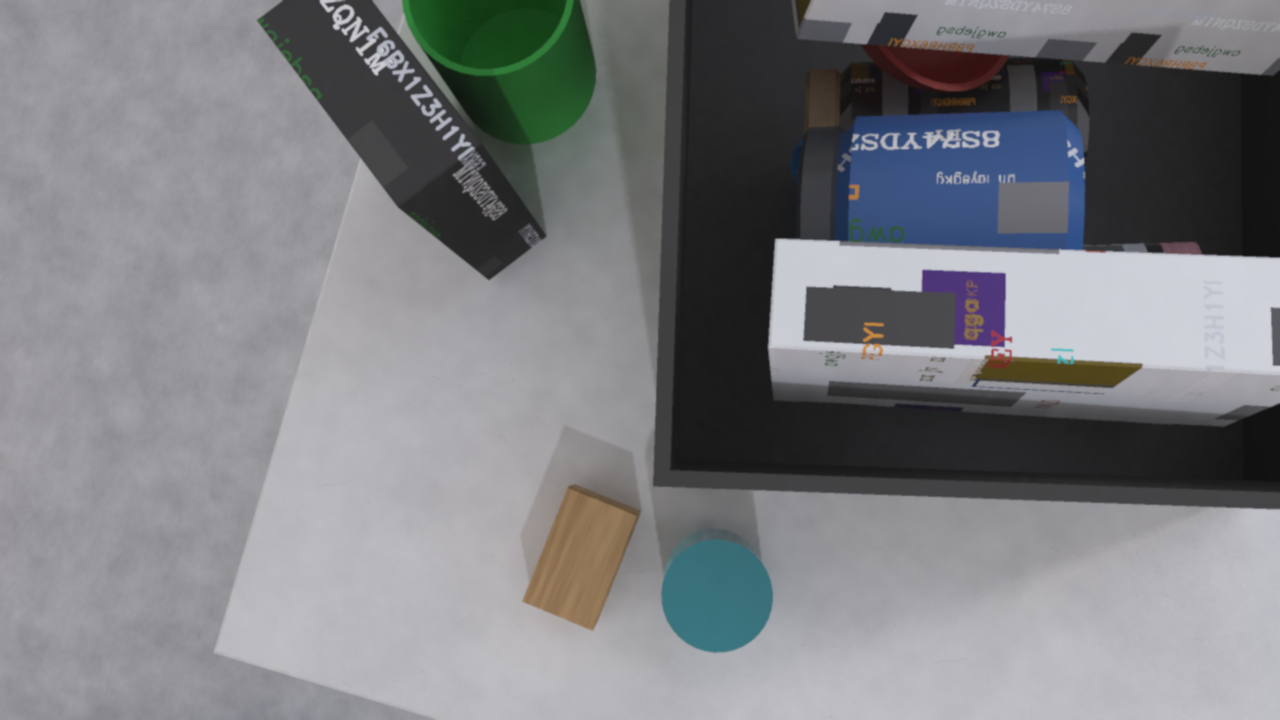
> Distance of the spot at (773,148) from the lens (m)?
Looks like 0.581 meters.
> Tell me: the block at (581,556) or the box at (404,128), which is nearer the camera?
The box is nearer.
> Along the viewing direction, how far away is the cylinder at (716,591) (m)?
Its depth is about 0.503 meters.
> How far is the spot at (529,442) from where the picture was taken (m)?
Roughly 0.578 meters.
> Of the spot at (1194,412) and the spot at (1242,99), which is a longer way from the camera?
The spot at (1242,99) sits farther back.
> Which is the closer of the two, the spot at (808,350) or the spot at (49,71)?
Closer: the spot at (808,350)
> So how far is the box at (404,128) from the block at (581,556) (m)?
It's about 0.236 meters.
> Estimate the camera's range to the spot at (21,477). In m, please.
About 1.481 meters from the camera.
